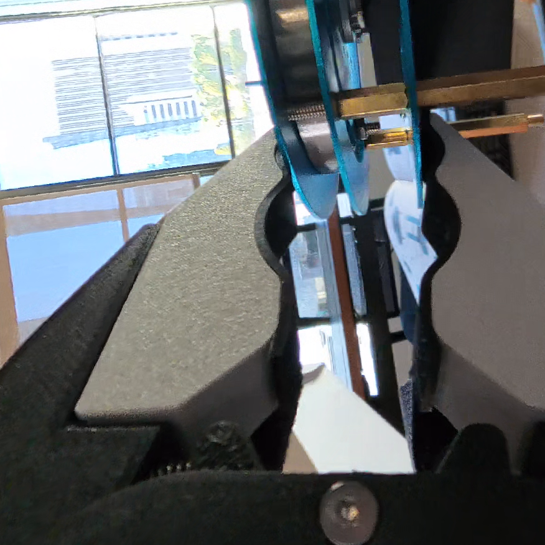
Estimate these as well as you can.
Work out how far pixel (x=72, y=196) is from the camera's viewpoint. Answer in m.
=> about 3.653 metres
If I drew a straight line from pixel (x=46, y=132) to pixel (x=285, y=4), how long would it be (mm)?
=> about 3914 millimetres
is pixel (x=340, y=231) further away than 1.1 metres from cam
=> yes
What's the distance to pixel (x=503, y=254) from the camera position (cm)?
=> about 8.2 centimetres
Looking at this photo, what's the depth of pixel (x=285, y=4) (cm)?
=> about 9.3 centimetres
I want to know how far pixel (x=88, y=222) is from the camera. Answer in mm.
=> about 3686 millimetres
